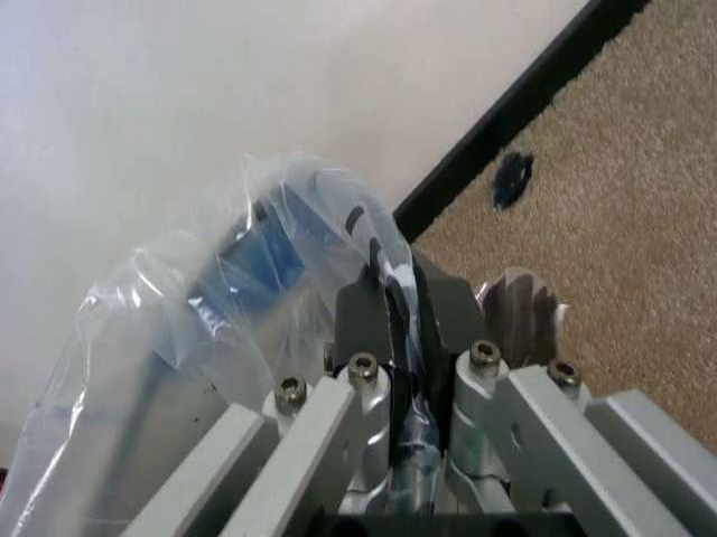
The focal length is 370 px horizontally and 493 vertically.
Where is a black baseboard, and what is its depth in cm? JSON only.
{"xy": [411, 213], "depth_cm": 48.7}
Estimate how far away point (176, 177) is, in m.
0.41
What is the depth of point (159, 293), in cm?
17.5
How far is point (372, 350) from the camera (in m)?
0.09
